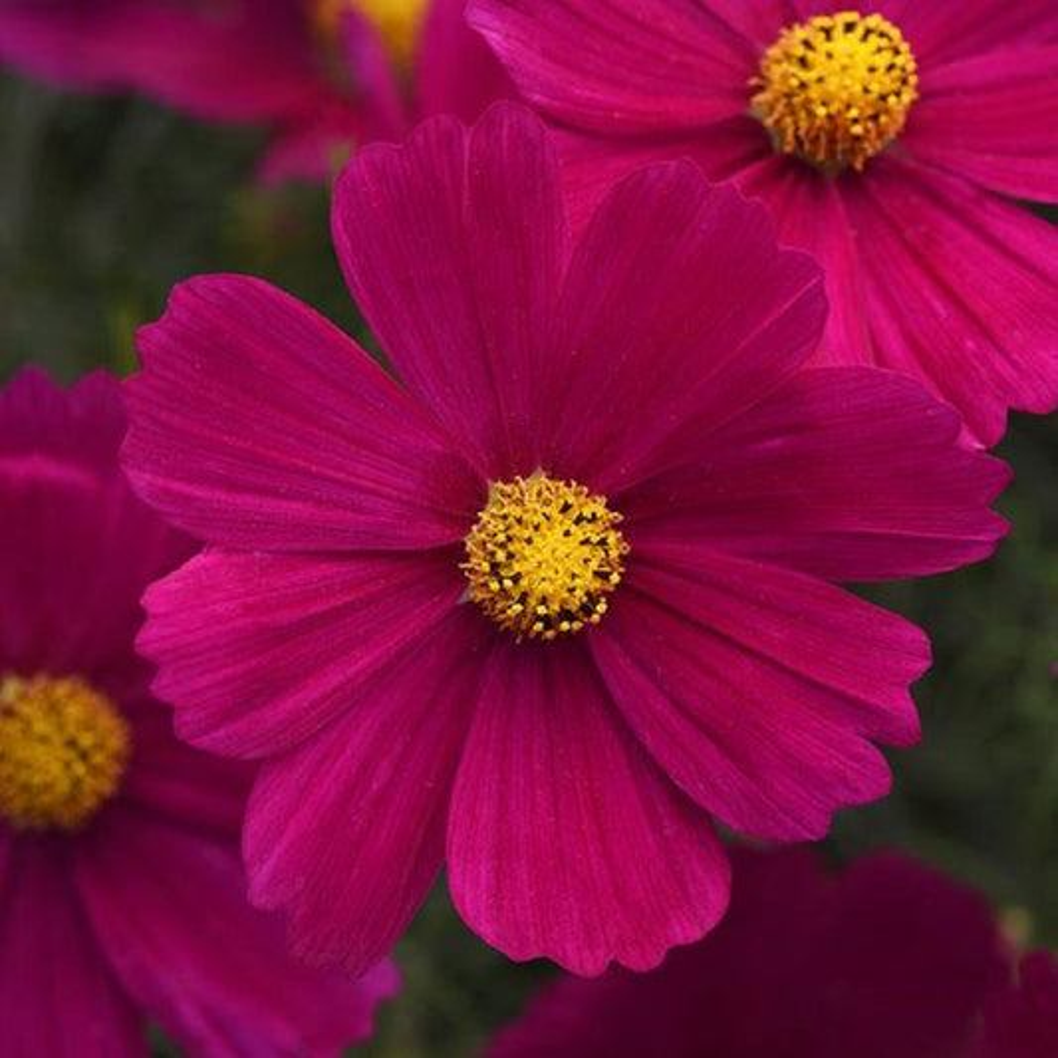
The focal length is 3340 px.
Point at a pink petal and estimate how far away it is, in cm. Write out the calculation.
Position in the image: (828, 483)
Opposite edges: (614, 499), (1007, 479)
Span in pixels = sqrt((1007 - 614)**2 + (499 - 479)**2) = 394 px
True span ~ 3.4 cm
Distance = focal length * true span / span in pixels = 3340 * 3.4 / 394 = 28.8 cm
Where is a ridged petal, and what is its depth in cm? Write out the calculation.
Position in the image: (368, 804)
Opposite edges: (296, 951), (463, 610)
Span in pixels = sqrt((463 - 296)**2 + (951 - 610)**2) = 380 px
True span ~ 3.3 cm
Distance = focal length * true span / span in pixels = 3340 * 3.3 / 380 = 29.0 cm
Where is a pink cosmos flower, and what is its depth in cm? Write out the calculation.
Position in the image: (536, 552)
Opposite edges: (513, 957), (542, 130)
Span in pixels = sqrt((542 - 513)**2 + (957 - 130)**2) = 828 px
True span ~ 7.2 cm
Distance = focal length * true span / span in pixels = 3340 * 7.2 / 828 = 29.0 cm
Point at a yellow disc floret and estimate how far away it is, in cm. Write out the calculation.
Position in the image: (544, 556)
Opposite edges: (534, 638), (554, 479)
Span in pixels = sqrt((554 - 534)**2 + (638 - 479)**2) = 160 px
True span ~ 1.4 cm
Distance = focal length * true span / span in pixels = 3340 * 1.4 / 160 = 29.2 cm
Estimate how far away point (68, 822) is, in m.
0.328
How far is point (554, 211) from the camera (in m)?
0.283
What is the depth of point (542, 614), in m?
0.296
